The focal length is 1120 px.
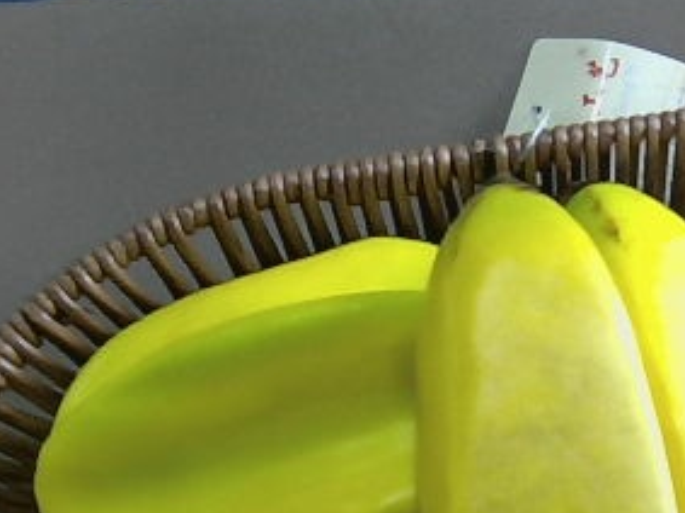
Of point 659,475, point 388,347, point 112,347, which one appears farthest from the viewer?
point 112,347

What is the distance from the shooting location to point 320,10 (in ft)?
0.970

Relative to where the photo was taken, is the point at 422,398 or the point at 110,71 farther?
the point at 110,71

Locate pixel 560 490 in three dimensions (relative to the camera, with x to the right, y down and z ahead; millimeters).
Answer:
(32, 34, 159)

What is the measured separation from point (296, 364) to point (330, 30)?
0.122 meters

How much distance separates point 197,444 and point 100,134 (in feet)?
0.394

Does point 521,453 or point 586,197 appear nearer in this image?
point 521,453

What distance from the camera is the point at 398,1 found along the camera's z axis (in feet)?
0.964

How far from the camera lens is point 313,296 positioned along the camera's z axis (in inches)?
8.11

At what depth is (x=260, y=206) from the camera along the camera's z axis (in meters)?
0.241

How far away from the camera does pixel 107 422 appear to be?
205mm

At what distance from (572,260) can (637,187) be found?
0.234 ft

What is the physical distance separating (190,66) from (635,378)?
0.548 ft

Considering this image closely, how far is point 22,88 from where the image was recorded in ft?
0.985

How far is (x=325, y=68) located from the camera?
0.292 meters

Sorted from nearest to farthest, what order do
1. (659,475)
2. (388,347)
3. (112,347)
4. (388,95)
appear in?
(659,475) → (388,347) → (112,347) → (388,95)

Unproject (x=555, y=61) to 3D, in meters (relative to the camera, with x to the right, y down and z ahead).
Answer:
(0.053, -0.049, 0.283)

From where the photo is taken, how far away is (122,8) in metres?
0.302

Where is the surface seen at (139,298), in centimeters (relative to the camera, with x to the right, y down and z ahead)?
(-4.4, 0.9, 24.5)

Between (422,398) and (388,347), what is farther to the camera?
(388,347)

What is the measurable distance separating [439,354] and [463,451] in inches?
0.66

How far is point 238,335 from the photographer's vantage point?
20.2cm

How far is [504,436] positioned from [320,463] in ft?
0.145
